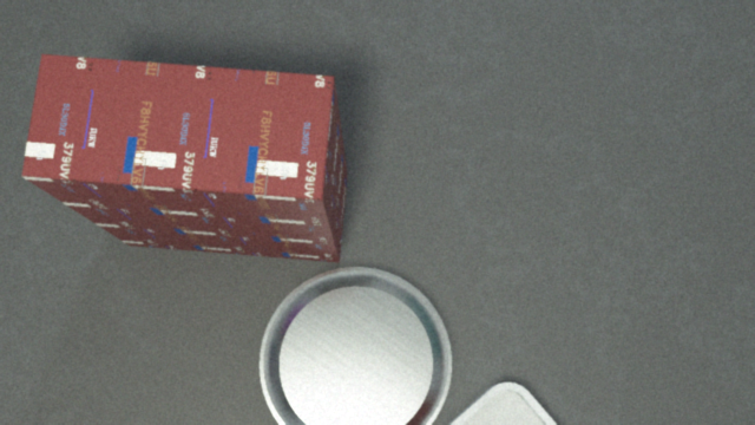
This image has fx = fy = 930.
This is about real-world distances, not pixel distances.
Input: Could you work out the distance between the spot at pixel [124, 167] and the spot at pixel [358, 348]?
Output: 24.6 cm.
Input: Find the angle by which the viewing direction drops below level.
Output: 78 deg.
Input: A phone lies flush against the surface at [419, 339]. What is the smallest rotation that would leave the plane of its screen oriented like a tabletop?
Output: 0 deg.
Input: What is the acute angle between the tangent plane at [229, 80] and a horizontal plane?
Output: 0 deg.
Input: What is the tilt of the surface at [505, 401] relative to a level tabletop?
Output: 0 deg.
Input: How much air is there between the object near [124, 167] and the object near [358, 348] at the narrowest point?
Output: 0.6 cm.
